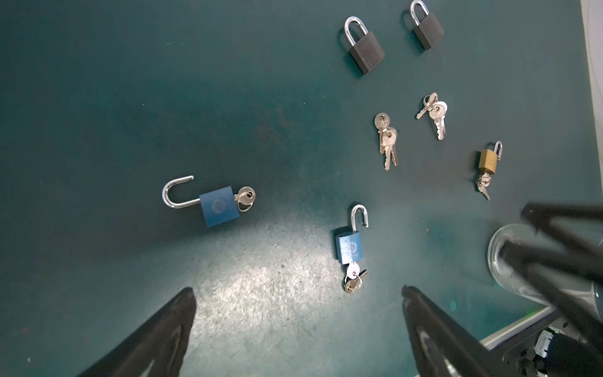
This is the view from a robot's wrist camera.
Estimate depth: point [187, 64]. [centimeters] 16.8 cm
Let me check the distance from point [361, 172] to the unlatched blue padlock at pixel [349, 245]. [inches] 2.8 in
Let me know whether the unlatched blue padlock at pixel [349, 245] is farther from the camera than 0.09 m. yes
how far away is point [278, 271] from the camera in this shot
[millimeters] 186 mm
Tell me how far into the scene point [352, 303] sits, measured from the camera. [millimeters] 210 mm
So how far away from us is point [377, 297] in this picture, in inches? 8.7 in
